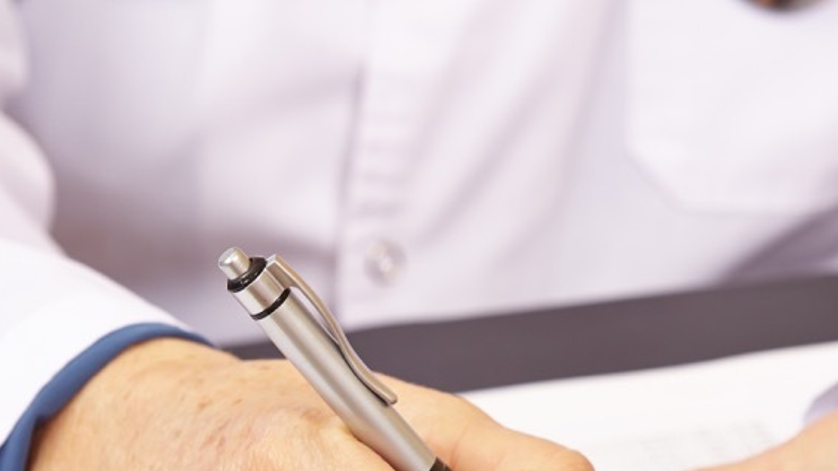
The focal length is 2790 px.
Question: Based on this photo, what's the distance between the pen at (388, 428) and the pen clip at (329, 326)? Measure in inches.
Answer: 1.0 inches

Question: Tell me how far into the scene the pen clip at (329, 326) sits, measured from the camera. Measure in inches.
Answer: 23.0 inches

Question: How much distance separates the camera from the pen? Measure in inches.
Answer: 23.4 inches

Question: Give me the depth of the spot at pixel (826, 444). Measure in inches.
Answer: 28.2 inches

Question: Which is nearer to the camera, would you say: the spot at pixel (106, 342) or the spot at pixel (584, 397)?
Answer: the spot at pixel (106, 342)

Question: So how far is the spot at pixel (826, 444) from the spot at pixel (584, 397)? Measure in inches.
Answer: 4.3 inches

